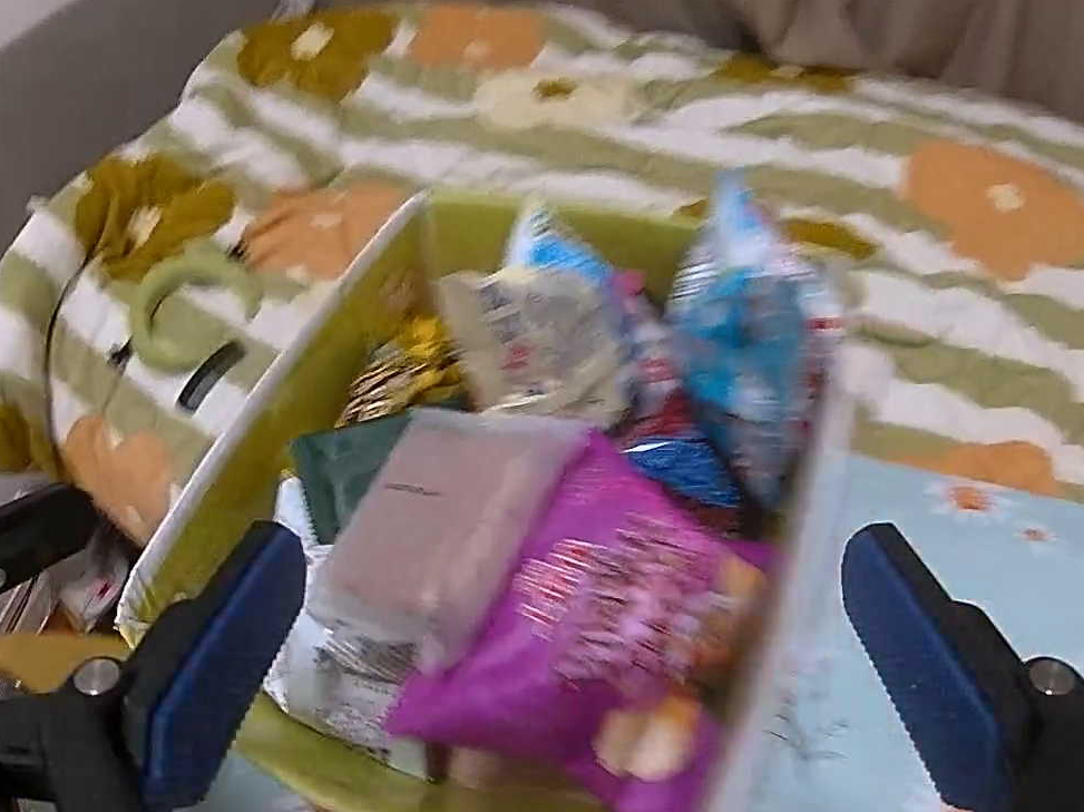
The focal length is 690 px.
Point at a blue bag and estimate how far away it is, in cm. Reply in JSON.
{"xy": [745, 341], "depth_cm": 25.4}
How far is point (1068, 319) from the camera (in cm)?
63.3
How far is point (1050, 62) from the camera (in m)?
0.983
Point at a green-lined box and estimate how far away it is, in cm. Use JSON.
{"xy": [255, 430], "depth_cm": 30.9}
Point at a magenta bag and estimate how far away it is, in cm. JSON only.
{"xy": [623, 630], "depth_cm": 20.1}
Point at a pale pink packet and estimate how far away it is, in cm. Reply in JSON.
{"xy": [456, 519], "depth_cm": 22.5}
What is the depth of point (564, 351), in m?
0.274
